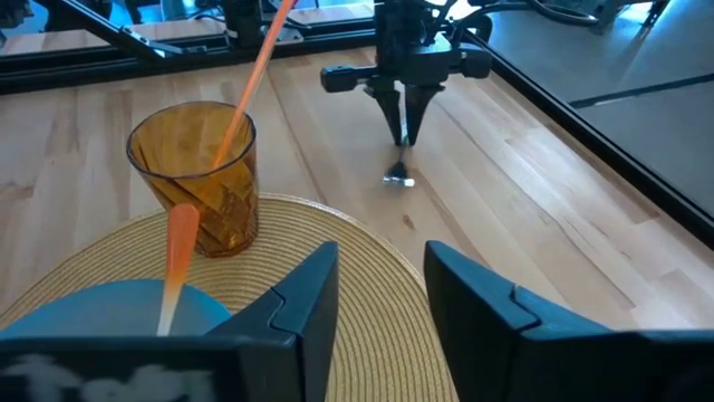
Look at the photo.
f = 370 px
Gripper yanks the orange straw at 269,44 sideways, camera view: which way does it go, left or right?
Right
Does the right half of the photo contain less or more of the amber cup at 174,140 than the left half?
Less
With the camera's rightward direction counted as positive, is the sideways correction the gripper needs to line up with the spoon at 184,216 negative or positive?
Negative
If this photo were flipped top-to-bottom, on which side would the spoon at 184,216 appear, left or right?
Left
